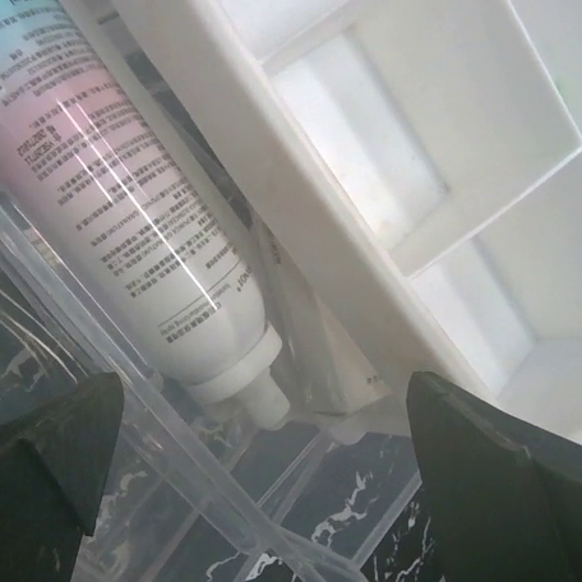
Project the fingertip-to-white organizer @ (508, 264) vector onto the approach axis: how long is it, in cm? No need to be exact. Answer in JSON.
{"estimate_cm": 5}
What is the fingertip distance to the bottle @ (1, 58), in cm? No need to be exact. Answer in JSON.
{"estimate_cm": 11}
Is the target, the white organizer @ (508, 264), left or right of where the fingers are? Answer in JSON.
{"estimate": "right"}
